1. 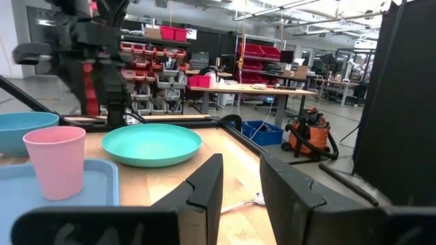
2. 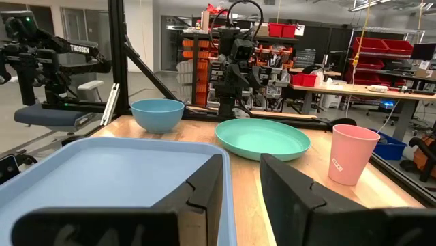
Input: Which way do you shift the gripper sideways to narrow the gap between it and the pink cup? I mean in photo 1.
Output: left
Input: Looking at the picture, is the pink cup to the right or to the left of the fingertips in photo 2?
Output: right
